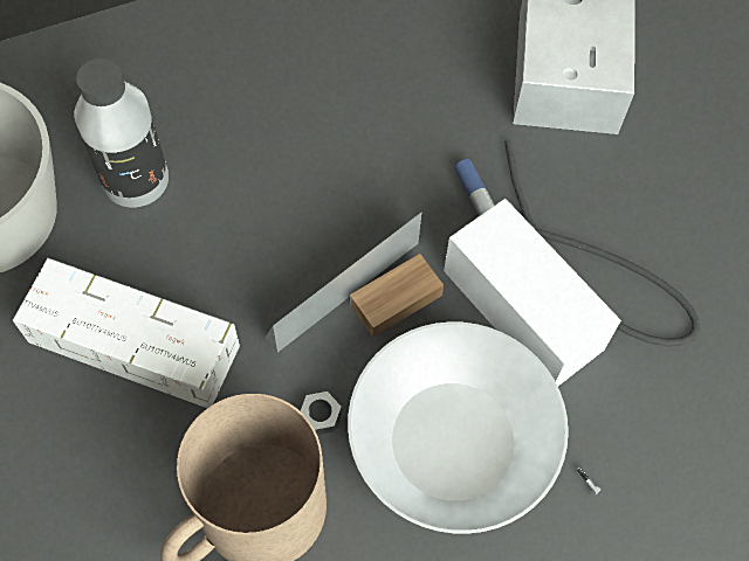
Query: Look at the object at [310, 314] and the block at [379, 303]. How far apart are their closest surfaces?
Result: approximately 0.6 cm
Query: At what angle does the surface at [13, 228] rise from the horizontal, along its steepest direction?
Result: approximately 81°
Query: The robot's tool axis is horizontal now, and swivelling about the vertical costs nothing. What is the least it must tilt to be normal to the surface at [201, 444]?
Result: approximately 0°
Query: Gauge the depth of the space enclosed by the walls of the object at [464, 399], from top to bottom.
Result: approximately 3.9 cm
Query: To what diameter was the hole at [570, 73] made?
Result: approximately 1.1 cm
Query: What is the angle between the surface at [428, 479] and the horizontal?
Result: approximately 0°
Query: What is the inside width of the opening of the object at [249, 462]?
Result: approximately 8.3 cm
